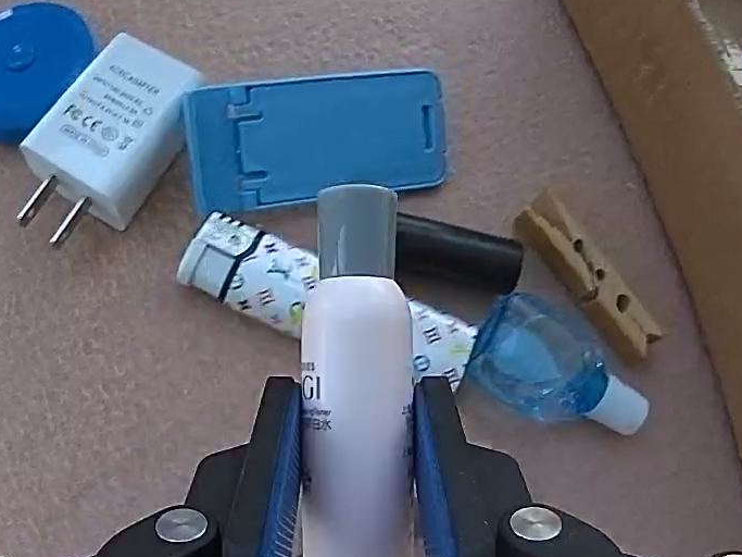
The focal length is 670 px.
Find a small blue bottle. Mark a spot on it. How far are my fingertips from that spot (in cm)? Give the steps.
Where the fingertips would meet: pixel (356, 399), depth ~ 13.1 cm
Small blue bottle: pixel (536, 353), depth ~ 17.8 cm
Forward = object depth - fingertip depth = 17.8 - 13.1 = 4.7 cm
Right of the fingertips ~ 5.0 cm
Down from the fingertips ~ 0.1 cm
Total distance = sqrt(forward**2 + right**2 + down**2) = sqrt(4.7**2 + 5.0**2 + 0.1**2) = 6.9 cm
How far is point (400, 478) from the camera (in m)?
0.110
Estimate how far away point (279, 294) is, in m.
0.173
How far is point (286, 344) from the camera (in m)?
0.179
